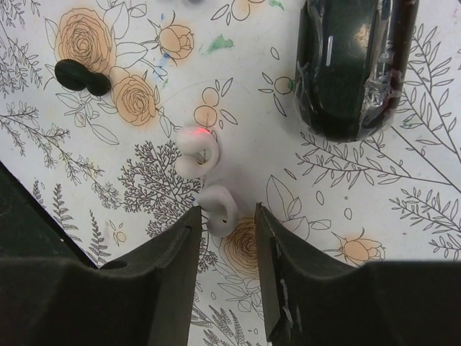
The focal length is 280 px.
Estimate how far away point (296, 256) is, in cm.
8.2
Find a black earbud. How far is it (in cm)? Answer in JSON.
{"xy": [73, 75], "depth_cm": 14.2}
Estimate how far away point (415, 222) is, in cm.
13.0
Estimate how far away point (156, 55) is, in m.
0.145
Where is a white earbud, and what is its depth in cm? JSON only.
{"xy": [194, 140], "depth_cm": 13.9}
